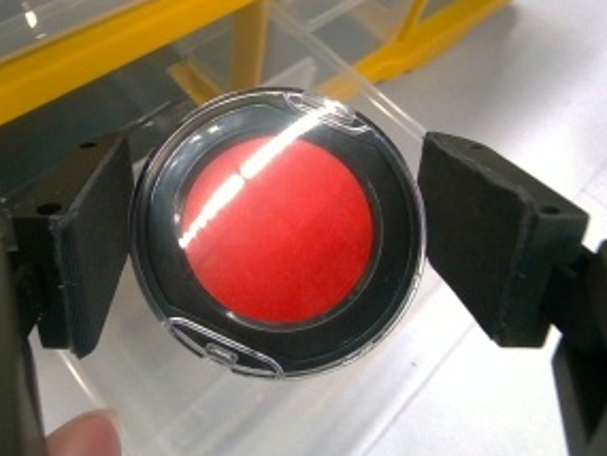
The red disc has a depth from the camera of 8.9 centimetres.
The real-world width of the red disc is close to 3.7 centimetres.
